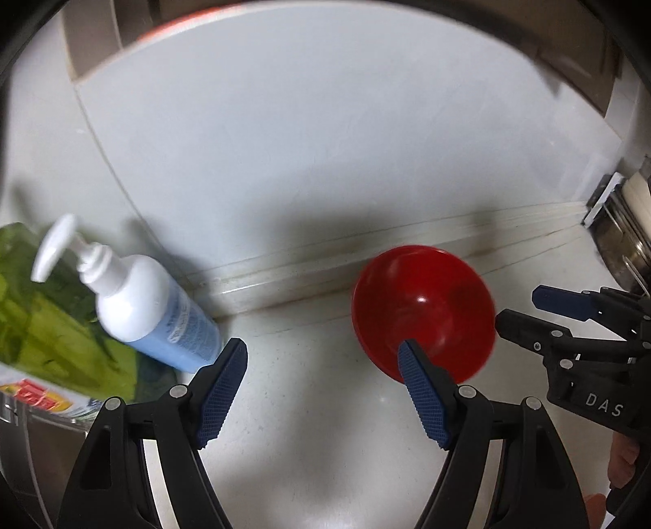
the surface at (108, 281) distance from viewpoint ... 4.1 inches
sensor-to-surface at (418, 387) distance ... 3.4 inches
Distance (the surface at (386, 153), the surface at (418, 387)) ... 5.8 inches
depth diff the surface at (429, 228) - the surface at (154, 276) ... 4.2 inches
farther from lens, the surface at (296, 291) or the surface at (386, 153) ... the surface at (296, 291)
real distance the surface at (429, 228) to the surface at (108, 281) ... 10.7 inches
sensor-to-surface at (160, 112) distance ... 3.6 inches
